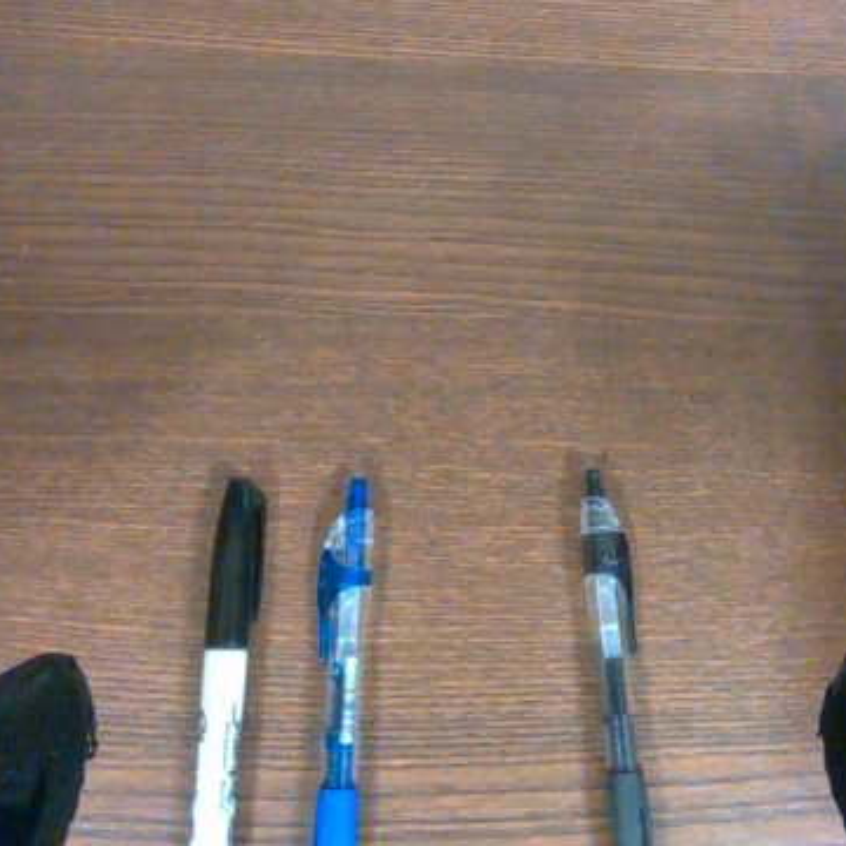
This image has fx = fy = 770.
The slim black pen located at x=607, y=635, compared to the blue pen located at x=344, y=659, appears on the right side in the image.
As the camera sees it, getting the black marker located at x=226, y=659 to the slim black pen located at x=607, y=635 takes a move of 110 millimeters right, 4 millimeters up and 12 millimeters forward.
